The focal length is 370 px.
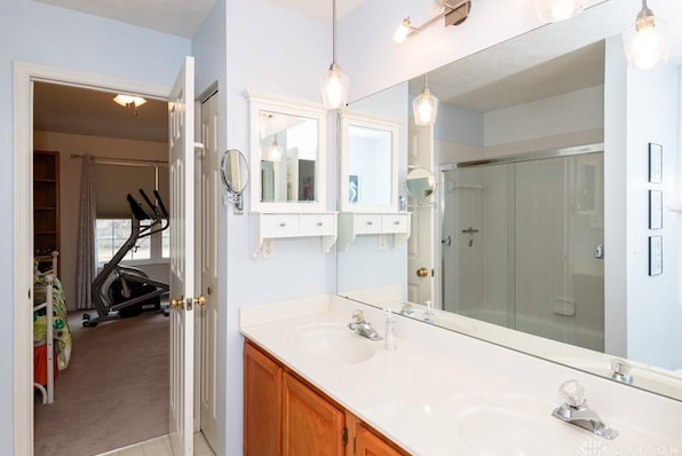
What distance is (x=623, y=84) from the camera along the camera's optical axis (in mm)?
1069

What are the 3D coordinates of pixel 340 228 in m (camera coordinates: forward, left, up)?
(2.18, 0.00, 0.00)

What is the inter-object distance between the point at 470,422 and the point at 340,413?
1.30 ft

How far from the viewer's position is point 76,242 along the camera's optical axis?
539cm

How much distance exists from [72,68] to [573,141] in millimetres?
2460

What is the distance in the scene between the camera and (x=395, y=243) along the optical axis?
1904 mm

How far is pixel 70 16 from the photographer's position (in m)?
2.01

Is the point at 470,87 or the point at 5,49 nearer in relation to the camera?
the point at 470,87

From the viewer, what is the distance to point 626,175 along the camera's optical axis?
3.50 feet

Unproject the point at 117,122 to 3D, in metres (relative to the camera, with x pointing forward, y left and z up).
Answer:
(4.60, 2.83, 1.34)

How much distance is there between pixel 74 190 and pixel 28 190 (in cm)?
410

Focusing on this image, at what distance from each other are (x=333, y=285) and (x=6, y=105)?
1.99m

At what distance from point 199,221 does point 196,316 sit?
24.4 inches

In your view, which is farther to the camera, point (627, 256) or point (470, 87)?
point (470, 87)

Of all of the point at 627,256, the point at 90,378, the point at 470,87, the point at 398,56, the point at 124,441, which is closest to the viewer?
the point at 627,256

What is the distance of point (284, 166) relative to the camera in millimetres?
2017

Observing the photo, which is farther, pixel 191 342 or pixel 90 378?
pixel 90 378

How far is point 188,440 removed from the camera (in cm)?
163

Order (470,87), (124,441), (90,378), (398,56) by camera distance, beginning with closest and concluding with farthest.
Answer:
(470,87) < (398,56) < (124,441) < (90,378)

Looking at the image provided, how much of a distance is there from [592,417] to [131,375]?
3.45m

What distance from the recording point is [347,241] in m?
2.14

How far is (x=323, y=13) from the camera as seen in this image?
6.83 ft

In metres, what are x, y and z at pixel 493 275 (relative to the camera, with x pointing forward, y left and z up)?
(1.45, -0.60, -0.19)
